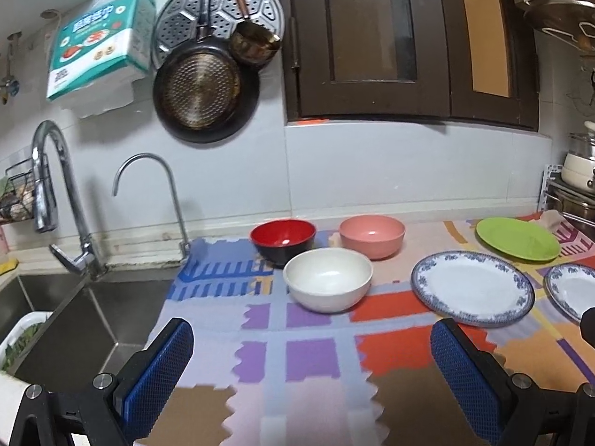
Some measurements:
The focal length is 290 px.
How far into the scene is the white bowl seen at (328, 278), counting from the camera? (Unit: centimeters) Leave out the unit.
45.3
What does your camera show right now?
Your two gripper fingers are in front of a kitchen counter with bowls and plates set out on a colourful mat, beside a metal sink.
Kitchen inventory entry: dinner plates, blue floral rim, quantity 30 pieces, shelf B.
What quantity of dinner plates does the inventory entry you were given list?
30 pieces
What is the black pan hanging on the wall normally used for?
It is normally used for frying food on a stove.
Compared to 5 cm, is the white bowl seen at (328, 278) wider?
yes
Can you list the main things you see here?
Bowls, plates, pans, a sink, taps, cupboards and a mat
